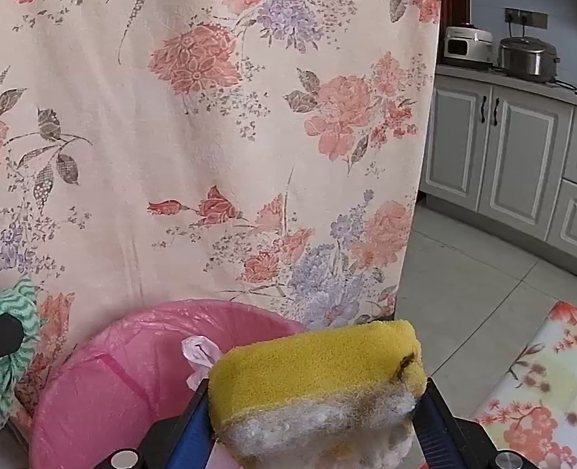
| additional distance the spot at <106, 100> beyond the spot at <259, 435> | 0.206 m |
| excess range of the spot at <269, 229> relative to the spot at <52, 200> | 0.142 m |
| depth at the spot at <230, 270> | 0.427 m |
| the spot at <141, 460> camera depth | 0.069 m |
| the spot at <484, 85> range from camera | 1.418 m |
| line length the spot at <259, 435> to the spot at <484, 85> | 1.745 m |
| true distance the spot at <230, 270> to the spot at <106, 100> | 0.232 m |
